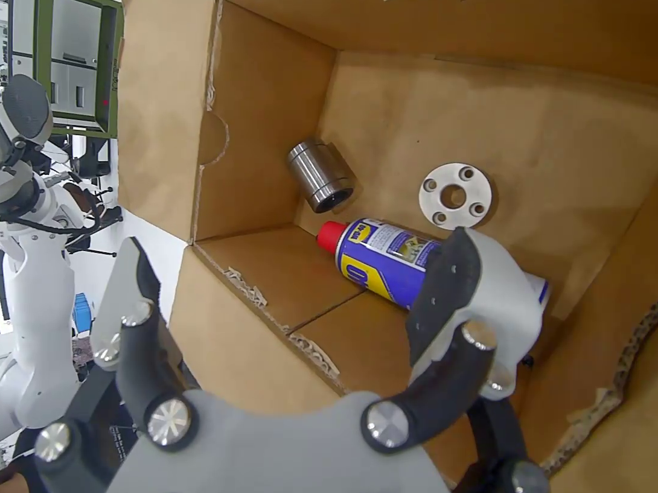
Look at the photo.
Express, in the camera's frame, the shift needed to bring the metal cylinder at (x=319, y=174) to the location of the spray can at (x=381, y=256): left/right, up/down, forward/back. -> 0.048 metres right, 0.082 metres down, 0.062 metres back
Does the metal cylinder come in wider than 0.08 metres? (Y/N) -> N
